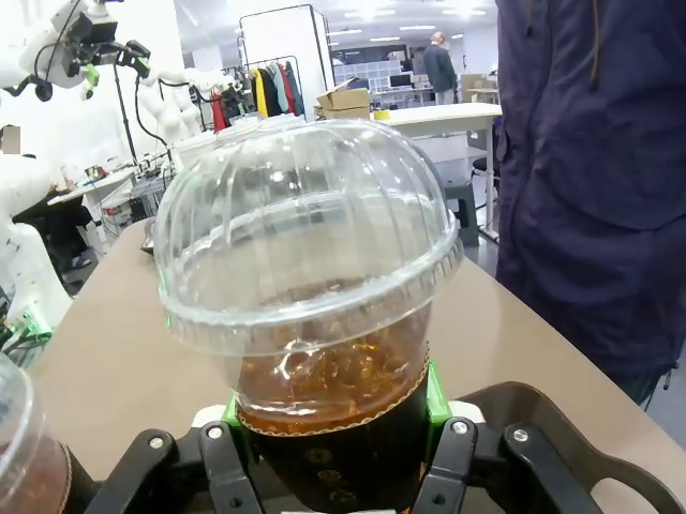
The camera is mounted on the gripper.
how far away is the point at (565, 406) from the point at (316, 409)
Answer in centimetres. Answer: About 24.5 centimetres
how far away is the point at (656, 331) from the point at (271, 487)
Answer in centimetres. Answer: About 47.4 centimetres
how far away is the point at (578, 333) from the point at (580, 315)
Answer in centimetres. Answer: About 3.2 centimetres
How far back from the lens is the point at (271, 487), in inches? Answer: About 8.7 inches
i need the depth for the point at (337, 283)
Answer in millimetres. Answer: About 86 millimetres
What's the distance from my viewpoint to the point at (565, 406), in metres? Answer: About 0.250 metres
